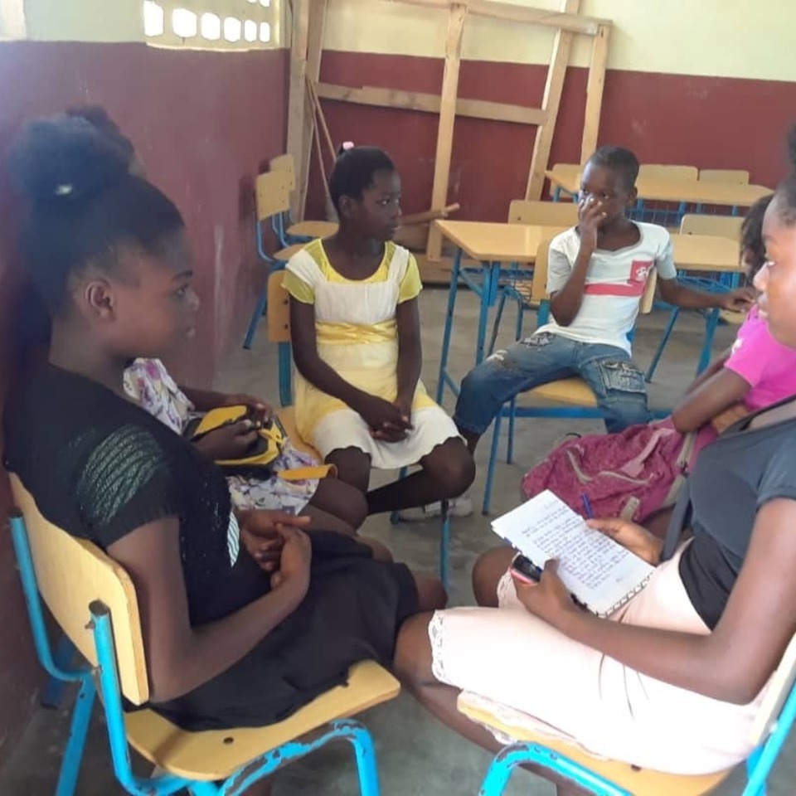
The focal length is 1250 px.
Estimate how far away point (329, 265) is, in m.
2.573
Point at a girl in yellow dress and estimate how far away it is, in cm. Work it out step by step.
Position in the image: (368, 348)
Endpoints: (341, 154), (395, 507)
Span in pixels = sqrt((395 - 341)**2 + (507 - 154)**2) = 357 px
True span ~ 73.2 cm
Depth = focal length * true span / span in pixels = 1250 * 73.2 / 357 = 256.3 cm
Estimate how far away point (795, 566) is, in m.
1.526
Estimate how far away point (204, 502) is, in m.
1.640
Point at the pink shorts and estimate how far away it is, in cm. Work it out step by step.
Position in the image: (590, 681)
Endpoints: (429, 631), (747, 730)
Span in pixels = sqrt((747 - 429)**2 + (730 - 631)**2) = 333 px
True span ~ 46.0 cm
Depth = focal length * true span / span in pixels = 1250 * 46.0 / 333 = 172.7 cm
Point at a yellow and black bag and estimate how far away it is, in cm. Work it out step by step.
Position in the image: (258, 448)
Endpoints: (196, 418), (334, 476)
Span in pixels = sqrt((334 - 196)**2 + (476 - 418)**2) = 150 px
True span ~ 26.1 cm
Depth = focal length * true span / span in pixels = 1250 * 26.1 / 150 = 217.5 cm
